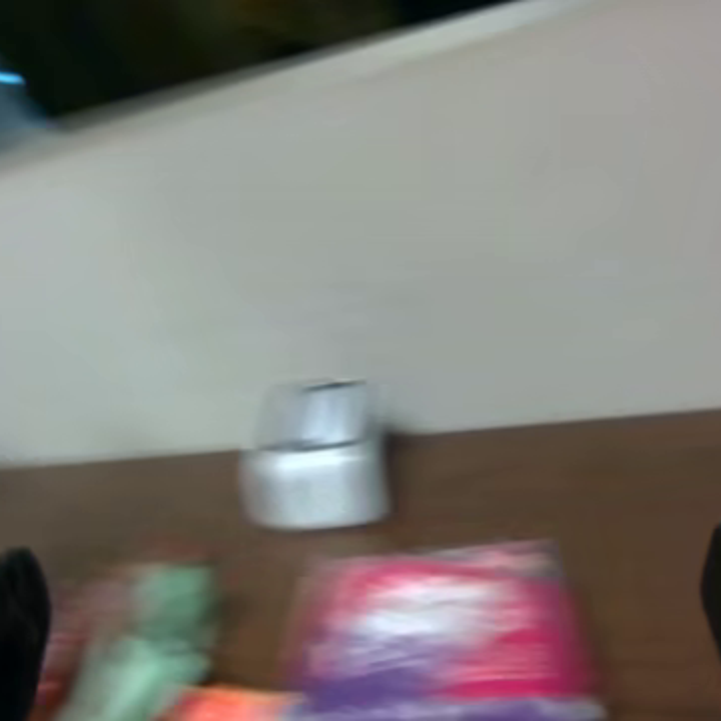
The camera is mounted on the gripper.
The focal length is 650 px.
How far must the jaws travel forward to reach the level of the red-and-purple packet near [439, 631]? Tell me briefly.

To be level with the red-and-purple packet near [439, 631], the gripper must still advance 15.3 cm.

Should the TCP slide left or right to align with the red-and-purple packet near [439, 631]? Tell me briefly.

To bring the tool in line with the red-and-purple packet near [439, 631], nudge it right.

